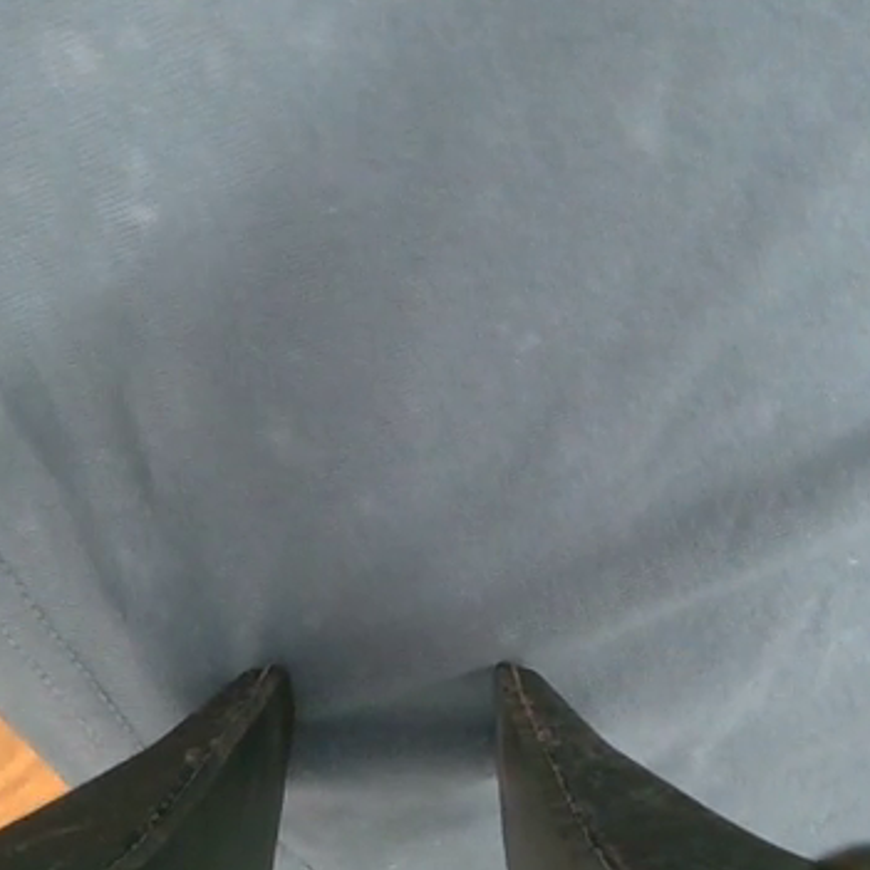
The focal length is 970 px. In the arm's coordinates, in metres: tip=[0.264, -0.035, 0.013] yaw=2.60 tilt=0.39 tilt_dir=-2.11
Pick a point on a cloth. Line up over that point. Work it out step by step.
Cloth: pixel (710, 345)
Going straight down, the gripper lands at: (391, 669)
Error right in the picture: about 0.043 m
Error up in the picture: about 0.052 m
Picture right, in the arm's axes = (cos(yaw), sin(yaw)) = (cos(2.60), sin(2.60)) = (-0.857, 0.516)
Picture up, in the arm's axes = (-sin(yaw), cos(yaw)) = (-0.516, -0.857)
Move = error right * picture right + error up * picture up = 0.043 * (-0.857, 0.516) + 0.052 * (-0.516, -0.857) = (-0.064, -0.022) m
Goal = tip + move = (0.264, -0.035) + (-0.064, -0.022) = (0.200, -0.057) m
Length of the move = sqrt((-0.064)^2 + (-0.022)^2) = 0.068 m
Lined up to begin with (within 0.02 m)? 0.068 >= 0.02, so no
